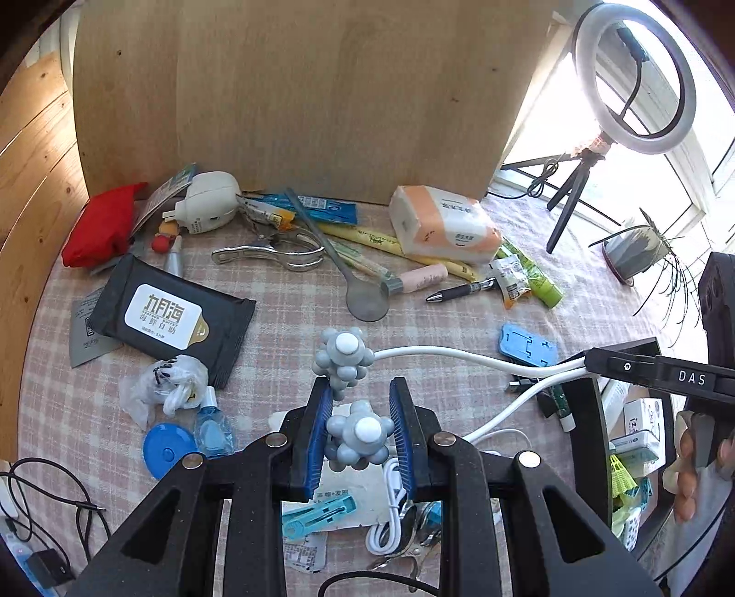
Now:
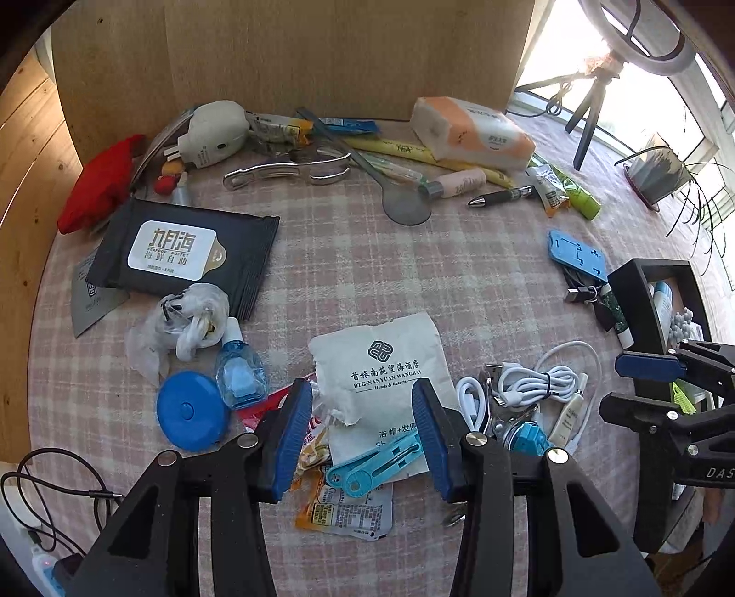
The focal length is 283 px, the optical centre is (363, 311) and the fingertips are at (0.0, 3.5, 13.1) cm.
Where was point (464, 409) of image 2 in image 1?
[389, 485]
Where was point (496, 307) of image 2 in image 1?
[435, 398]
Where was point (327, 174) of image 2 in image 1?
[302, 263]
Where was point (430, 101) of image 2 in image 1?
[408, 192]
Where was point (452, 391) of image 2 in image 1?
[379, 469]
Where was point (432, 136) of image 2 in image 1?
[403, 230]
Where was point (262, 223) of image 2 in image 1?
[240, 305]
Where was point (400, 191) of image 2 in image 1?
[364, 286]
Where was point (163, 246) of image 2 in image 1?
[156, 312]
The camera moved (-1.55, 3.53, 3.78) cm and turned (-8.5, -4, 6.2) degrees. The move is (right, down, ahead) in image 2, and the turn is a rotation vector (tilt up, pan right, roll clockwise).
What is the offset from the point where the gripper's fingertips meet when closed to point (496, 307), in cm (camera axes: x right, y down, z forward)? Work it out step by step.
In image 1: (435, 398)
Lens distortion: too large to triangulate
Depth ≈ 19.4 cm
Right of the camera ≈ 9.9 cm
Down from the camera ≈ -0.3 cm
From the fingertips = (right, down, depth) − fingertips = (9.9, -0.3, 19.4) − (0.0, 3.5, 13.1) = (9.9, -3.8, 6.3) cm
Would closing now pinch that exact spot? no
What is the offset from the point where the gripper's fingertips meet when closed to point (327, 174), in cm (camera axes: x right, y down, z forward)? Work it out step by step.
In image 1: (302, 263)
Lens distortion: too large to triangulate
Depth ≈ 21.1 cm
Right of the camera ≈ -2.9 cm
Down from the camera ≈ -11.2 cm
From the fingertips = (right, down, depth) − fingertips = (-2.9, -11.2, 21.1) − (0.0, 3.5, 13.1) = (-2.9, -14.7, 8.0) cm
Would closing now pinch that exact spot? no
